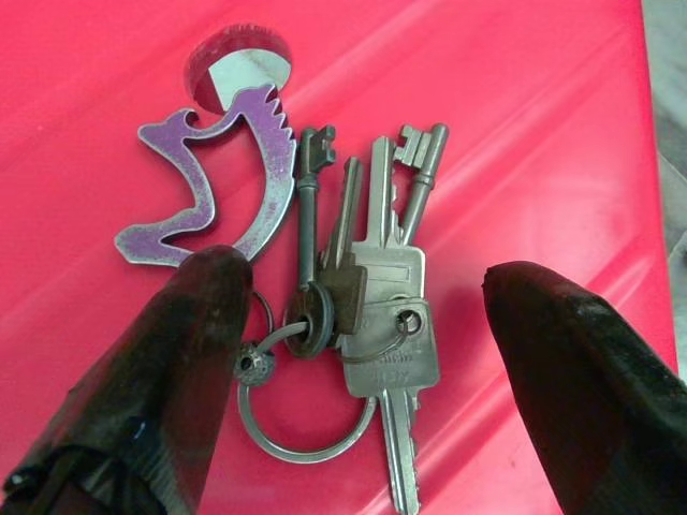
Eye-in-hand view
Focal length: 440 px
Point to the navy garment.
no navy garment in this image

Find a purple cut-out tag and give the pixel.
<214, 181>

